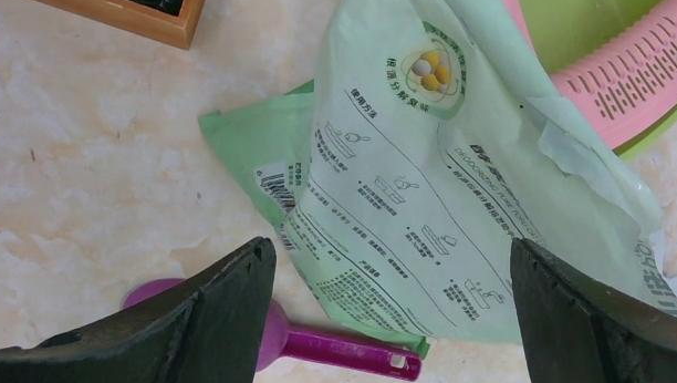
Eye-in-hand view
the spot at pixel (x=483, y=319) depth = 30.4cm
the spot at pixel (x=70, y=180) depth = 36.6cm
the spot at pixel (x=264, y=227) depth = 39.5cm
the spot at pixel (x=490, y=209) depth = 24.5cm
